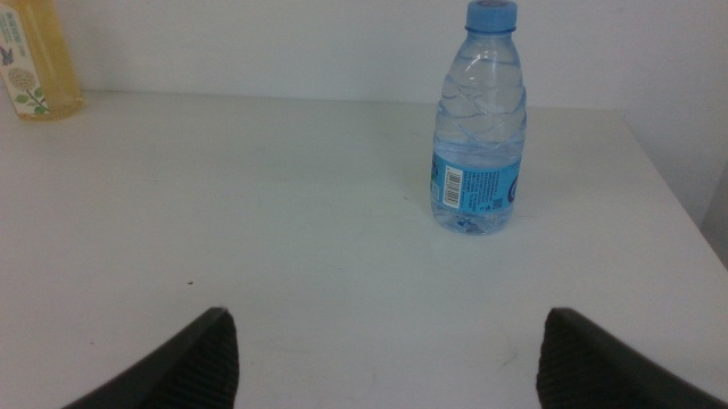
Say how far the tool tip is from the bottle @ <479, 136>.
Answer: approximately 9.7 inches
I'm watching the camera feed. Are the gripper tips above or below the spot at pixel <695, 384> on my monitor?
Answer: above
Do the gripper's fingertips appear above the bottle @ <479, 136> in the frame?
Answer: no
